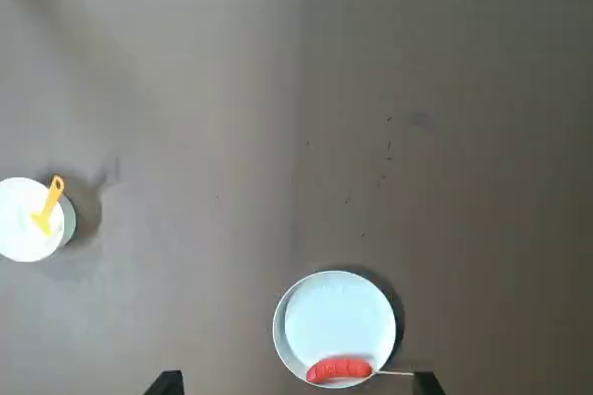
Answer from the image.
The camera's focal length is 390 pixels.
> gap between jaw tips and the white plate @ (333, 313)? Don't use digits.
forty-four centimetres
